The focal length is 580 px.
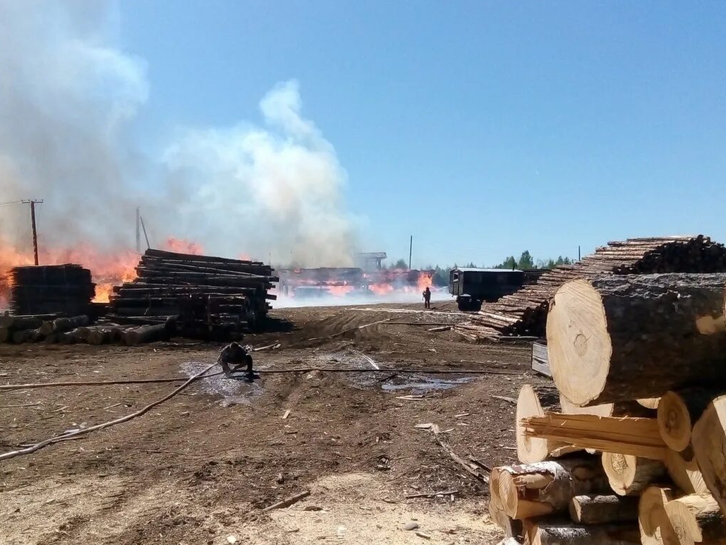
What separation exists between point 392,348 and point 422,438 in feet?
31.0

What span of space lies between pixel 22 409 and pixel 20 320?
10.6 metres

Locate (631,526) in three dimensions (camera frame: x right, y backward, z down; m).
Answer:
(1.71, -3.77, 1.62)

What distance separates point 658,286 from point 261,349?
1426cm

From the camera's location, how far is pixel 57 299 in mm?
22152

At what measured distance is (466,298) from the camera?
30896 mm

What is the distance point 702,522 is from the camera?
292 cm

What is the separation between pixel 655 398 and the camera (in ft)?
11.5

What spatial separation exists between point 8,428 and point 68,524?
3865 millimetres

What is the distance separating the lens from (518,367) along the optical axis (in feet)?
45.3

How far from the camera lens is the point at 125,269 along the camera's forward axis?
3604cm

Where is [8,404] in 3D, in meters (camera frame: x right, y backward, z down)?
(-5.77, -9.32, 2.16)

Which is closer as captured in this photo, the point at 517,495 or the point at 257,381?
the point at 517,495

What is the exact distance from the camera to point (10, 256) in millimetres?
36519

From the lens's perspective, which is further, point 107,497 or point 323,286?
point 323,286

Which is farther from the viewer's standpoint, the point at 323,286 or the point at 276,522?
the point at 323,286

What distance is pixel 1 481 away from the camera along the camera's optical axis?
19.6 feet

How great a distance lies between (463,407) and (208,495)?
4410 mm

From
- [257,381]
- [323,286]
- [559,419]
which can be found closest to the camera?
[559,419]

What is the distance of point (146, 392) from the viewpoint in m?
10.5

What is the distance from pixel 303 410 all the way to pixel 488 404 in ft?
9.44

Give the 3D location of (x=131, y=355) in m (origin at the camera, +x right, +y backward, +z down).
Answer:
(-6.21, -15.46, 2.23)

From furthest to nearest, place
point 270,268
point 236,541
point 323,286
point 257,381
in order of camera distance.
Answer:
point 323,286
point 270,268
point 257,381
point 236,541
